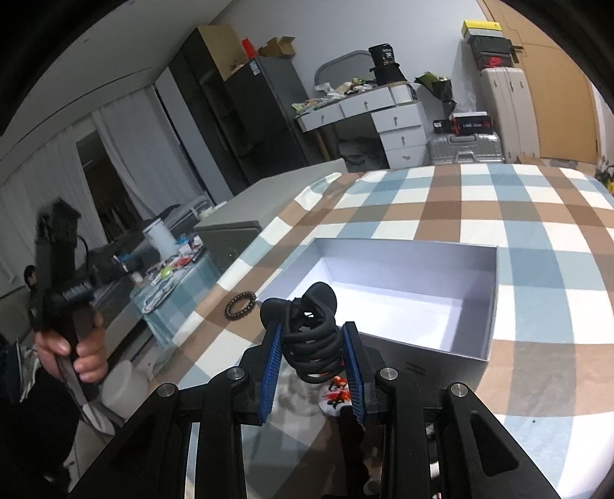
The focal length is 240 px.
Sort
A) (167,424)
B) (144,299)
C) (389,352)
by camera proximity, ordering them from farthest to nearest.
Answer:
1. (144,299)
2. (389,352)
3. (167,424)

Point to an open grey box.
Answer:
(491,298)

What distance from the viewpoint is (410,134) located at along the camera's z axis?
1348mm

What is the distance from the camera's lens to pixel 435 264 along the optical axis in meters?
0.179

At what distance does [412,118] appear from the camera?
1.261 meters

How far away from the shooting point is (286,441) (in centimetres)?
14.7

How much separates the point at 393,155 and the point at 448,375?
5.732 feet

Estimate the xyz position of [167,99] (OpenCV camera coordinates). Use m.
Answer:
(-1.894, -2.178, 2.052)

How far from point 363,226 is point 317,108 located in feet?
5.523

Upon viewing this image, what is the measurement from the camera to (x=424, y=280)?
0.648 ft

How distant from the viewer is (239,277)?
0.392 meters

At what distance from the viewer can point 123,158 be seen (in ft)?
6.946

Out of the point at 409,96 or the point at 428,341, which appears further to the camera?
the point at 409,96

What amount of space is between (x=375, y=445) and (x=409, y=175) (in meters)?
0.510

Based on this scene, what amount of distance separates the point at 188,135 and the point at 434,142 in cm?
277.4

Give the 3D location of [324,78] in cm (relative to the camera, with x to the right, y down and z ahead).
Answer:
(10.1, -168.7, 163.2)

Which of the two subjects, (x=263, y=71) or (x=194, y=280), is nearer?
(x=194, y=280)

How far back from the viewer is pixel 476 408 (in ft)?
0.164
